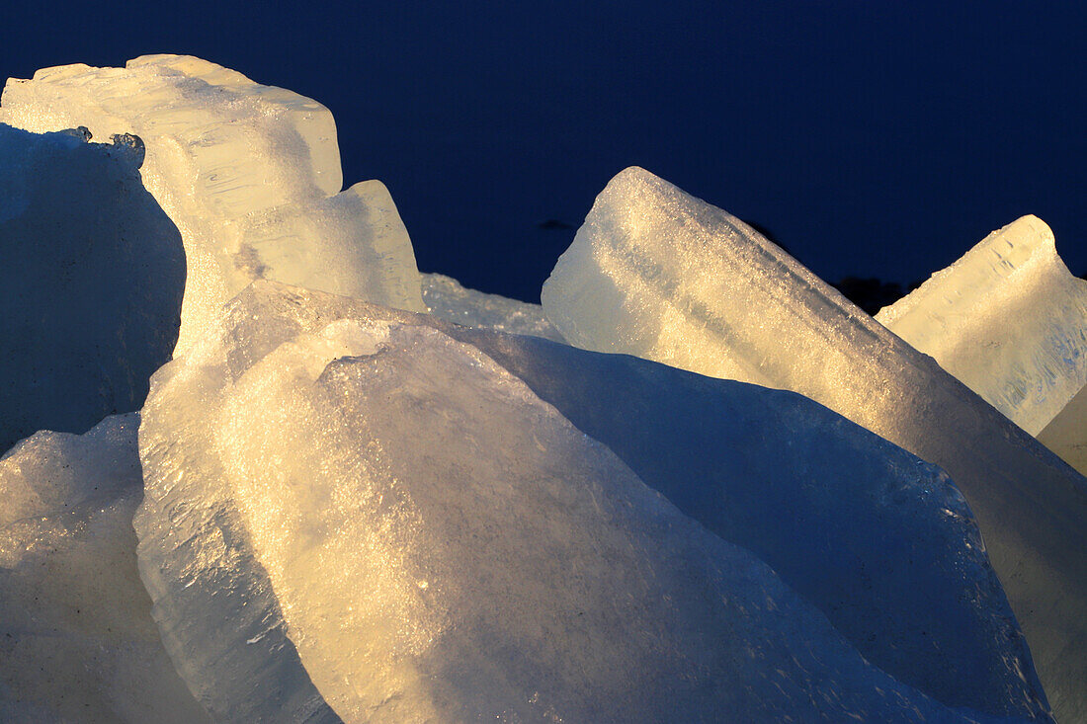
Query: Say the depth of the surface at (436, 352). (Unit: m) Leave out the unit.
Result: 1.4
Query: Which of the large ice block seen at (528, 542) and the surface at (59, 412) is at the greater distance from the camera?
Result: surface at (59, 412)
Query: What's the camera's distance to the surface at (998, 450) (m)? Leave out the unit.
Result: 1.6
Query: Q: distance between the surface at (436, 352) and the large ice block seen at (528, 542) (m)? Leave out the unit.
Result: 0.2
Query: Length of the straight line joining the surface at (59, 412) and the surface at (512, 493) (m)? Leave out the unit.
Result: 0.8
